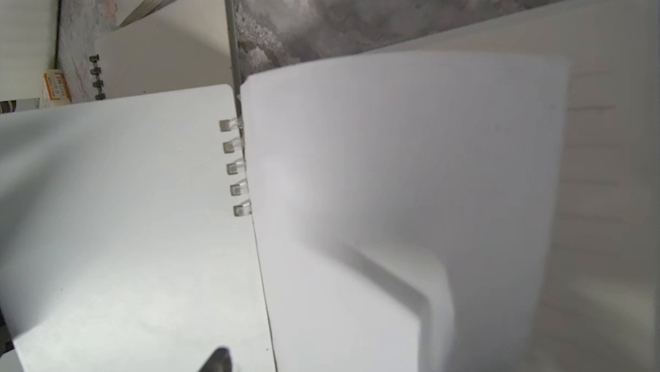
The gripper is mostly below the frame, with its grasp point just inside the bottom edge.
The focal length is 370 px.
The side offset from the fingertips to the white page at (116, 247) works out to 10 centimetres left.
The axial distance from the jaws to the white page at (116, 247) is 7 centimetres.
